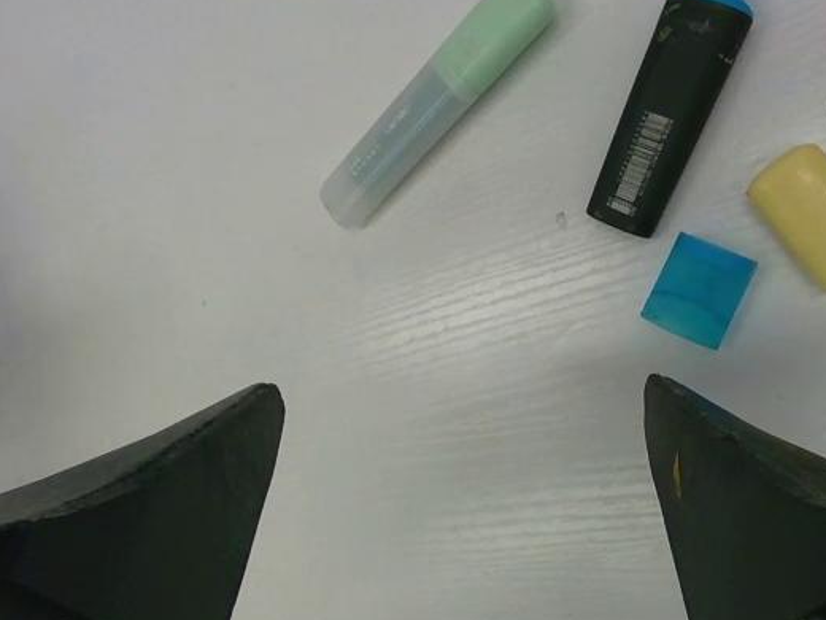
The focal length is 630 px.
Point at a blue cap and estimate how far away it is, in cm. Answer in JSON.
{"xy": [704, 283], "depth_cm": 19.4}
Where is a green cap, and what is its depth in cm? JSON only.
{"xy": [513, 13], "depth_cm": 21.3}
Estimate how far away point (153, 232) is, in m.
0.320
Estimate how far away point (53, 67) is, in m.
0.350
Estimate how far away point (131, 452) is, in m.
0.099
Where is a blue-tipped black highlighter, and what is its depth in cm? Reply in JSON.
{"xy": [704, 26], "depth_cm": 18.8}
